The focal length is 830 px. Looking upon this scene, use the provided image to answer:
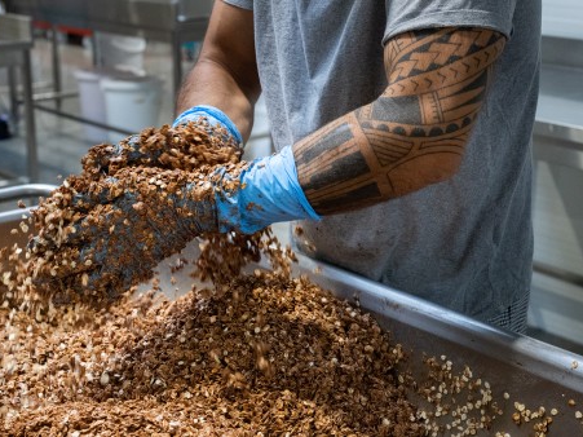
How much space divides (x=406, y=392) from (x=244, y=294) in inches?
12.4

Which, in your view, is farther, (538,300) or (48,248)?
(538,300)

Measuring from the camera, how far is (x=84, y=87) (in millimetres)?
4886

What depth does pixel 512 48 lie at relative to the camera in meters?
1.32

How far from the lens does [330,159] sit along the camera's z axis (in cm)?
117

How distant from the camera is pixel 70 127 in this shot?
6056mm

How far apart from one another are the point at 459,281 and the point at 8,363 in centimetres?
78

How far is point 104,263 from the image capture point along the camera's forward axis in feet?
4.10

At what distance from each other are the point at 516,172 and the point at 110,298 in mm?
699

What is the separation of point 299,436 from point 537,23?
2.40 feet

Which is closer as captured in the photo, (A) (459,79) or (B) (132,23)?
(A) (459,79)

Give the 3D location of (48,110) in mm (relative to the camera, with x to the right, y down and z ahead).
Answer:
(-1523, -676, 5167)

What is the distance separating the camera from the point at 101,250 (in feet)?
4.07

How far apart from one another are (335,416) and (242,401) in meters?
0.14

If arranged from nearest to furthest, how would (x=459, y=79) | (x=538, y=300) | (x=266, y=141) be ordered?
(x=459, y=79) < (x=538, y=300) < (x=266, y=141)

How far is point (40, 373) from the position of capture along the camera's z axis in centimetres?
139

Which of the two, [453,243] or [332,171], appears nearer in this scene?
[332,171]

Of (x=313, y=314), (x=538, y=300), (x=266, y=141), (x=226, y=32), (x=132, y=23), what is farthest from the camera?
(x=266, y=141)

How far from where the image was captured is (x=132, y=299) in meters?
1.60

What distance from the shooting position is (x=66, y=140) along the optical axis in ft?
18.8

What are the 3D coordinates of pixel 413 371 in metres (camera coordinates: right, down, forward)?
(0.19, 0.24, 1.31)

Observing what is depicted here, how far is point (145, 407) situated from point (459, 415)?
470mm

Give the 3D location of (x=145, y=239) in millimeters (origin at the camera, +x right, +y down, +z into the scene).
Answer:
(-219, 32, 1241)
